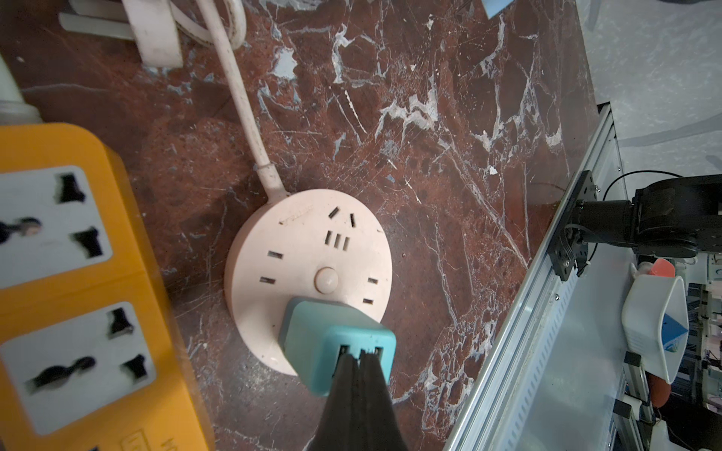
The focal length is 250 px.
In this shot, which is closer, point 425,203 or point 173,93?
point 173,93

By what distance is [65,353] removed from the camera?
0.090m

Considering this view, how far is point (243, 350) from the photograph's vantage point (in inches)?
5.89

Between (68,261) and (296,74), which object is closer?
(68,261)

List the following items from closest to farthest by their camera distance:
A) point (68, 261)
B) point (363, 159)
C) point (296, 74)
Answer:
point (68, 261), point (296, 74), point (363, 159)

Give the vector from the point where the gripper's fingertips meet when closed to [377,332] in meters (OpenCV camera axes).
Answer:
(0.008, -0.007, 0.014)

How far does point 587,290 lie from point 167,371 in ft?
2.044

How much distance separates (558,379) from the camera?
1.297 ft

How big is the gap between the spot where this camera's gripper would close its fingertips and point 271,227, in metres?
0.075

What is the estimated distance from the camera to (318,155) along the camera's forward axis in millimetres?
175

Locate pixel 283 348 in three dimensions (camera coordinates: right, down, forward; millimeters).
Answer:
(-38, 59, 128)

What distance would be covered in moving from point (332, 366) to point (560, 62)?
0.543 meters

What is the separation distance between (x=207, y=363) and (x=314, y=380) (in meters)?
0.082

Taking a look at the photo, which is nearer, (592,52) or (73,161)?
(73,161)

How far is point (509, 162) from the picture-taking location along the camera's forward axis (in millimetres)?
319

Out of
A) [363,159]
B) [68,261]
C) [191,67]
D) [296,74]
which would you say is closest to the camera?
[68,261]

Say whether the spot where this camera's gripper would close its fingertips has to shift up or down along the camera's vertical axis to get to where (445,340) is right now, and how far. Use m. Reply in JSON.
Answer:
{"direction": "down", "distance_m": 0.057}

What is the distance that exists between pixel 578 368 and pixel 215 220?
1.992 feet

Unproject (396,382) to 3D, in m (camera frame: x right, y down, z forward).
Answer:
(0.032, 0.126, 0.216)

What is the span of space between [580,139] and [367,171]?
0.484 meters

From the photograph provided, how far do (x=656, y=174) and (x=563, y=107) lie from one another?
0.388m

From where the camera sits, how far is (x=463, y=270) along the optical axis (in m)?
0.267

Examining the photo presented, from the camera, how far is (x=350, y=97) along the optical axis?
190 mm

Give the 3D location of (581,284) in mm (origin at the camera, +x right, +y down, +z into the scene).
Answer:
(400, 101, 451)

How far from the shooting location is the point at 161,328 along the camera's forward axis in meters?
0.105

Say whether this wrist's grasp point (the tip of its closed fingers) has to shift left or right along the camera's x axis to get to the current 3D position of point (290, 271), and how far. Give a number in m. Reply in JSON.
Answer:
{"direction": "left", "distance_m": 0.037}

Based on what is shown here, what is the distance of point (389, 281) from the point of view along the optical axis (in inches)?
6.80
